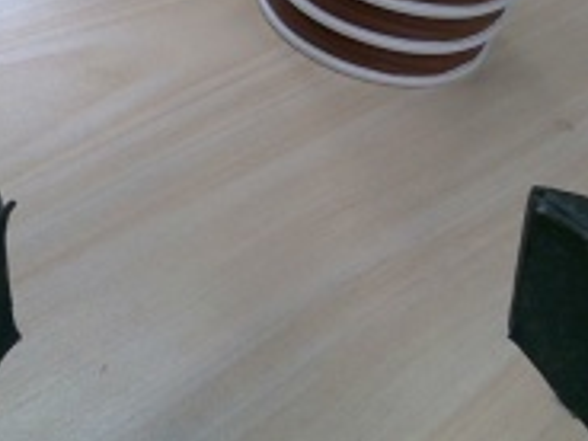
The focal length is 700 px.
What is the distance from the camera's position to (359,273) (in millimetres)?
188

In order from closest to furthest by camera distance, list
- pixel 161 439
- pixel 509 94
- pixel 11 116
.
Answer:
pixel 161 439
pixel 11 116
pixel 509 94

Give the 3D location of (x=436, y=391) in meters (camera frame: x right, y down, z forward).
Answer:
(0.033, 0.040, 0.173)

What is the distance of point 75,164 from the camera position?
0.186 meters

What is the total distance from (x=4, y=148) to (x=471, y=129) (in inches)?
5.77

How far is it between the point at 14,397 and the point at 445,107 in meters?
0.164

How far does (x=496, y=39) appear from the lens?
270 millimetres

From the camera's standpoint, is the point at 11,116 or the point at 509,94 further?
the point at 509,94

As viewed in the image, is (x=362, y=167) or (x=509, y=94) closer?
(x=362, y=167)

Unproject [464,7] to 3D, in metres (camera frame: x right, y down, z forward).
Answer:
(0.051, -0.065, 0.218)

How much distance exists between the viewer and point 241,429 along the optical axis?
0.154 meters

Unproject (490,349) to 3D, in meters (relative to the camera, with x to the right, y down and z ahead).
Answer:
(0.048, 0.032, 0.184)

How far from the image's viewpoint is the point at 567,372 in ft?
0.310

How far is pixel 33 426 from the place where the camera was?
14.2 cm

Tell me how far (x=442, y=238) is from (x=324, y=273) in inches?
1.52

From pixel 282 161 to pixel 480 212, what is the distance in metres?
0.060

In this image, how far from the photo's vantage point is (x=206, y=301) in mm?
171

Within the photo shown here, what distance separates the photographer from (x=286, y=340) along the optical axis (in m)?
0.170

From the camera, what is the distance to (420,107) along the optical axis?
0.773ft

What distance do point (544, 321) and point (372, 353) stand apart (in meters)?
0.080

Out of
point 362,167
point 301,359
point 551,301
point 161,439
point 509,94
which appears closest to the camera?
point 551,301

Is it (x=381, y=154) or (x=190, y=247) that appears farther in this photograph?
(x=381, y=154)

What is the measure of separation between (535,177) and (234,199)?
0.097 m
